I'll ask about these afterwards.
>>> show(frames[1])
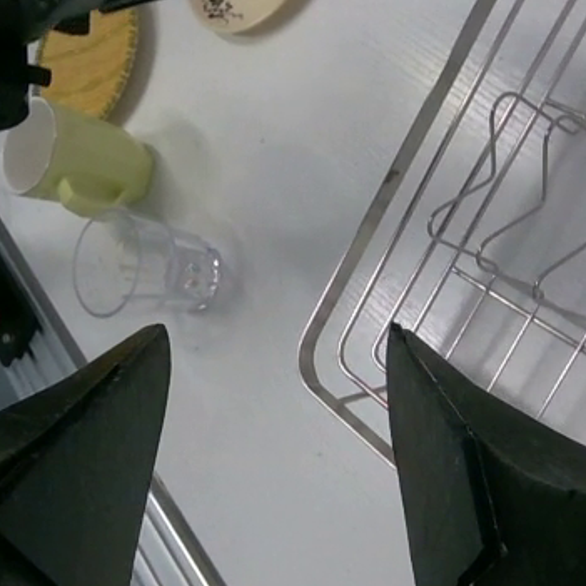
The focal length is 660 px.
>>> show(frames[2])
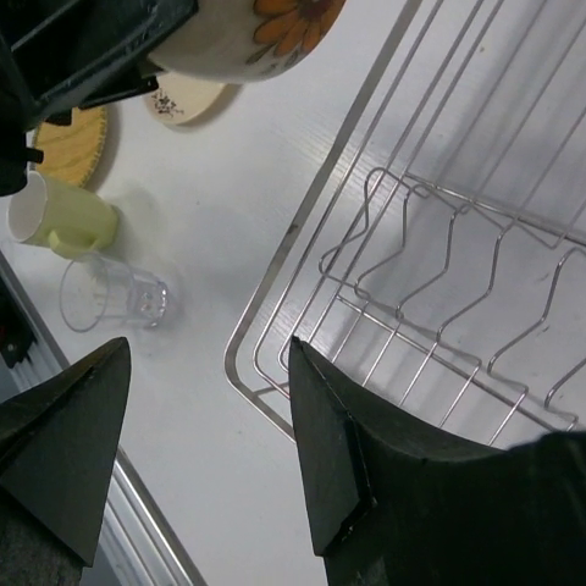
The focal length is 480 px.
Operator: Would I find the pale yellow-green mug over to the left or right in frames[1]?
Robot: left
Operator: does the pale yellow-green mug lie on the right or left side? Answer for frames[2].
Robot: left
